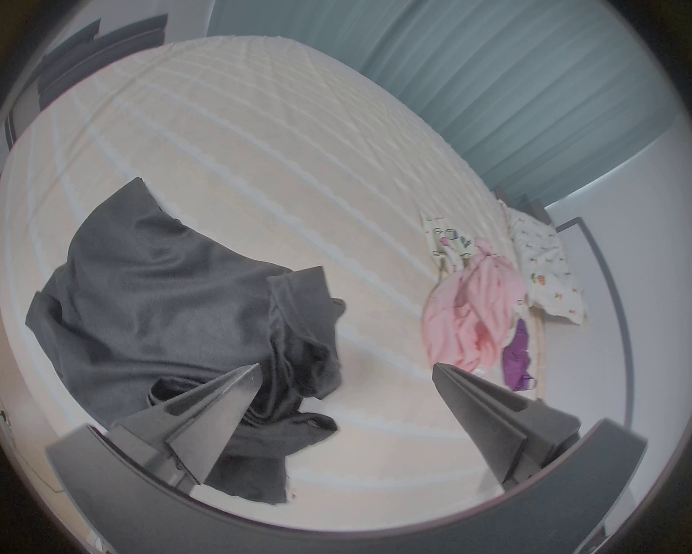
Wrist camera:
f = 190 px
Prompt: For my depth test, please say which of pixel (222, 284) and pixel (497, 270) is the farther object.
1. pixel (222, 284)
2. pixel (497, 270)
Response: 2

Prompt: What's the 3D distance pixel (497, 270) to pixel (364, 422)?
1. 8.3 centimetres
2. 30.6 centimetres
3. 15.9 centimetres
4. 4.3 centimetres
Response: 2

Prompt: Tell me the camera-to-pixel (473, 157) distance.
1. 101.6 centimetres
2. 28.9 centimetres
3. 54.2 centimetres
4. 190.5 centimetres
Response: 1

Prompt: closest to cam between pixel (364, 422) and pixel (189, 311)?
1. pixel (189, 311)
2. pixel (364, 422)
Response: 1

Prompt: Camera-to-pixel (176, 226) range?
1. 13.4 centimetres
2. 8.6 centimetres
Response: 1

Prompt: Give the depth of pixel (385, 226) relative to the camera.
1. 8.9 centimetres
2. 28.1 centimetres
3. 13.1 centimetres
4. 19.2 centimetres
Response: 2

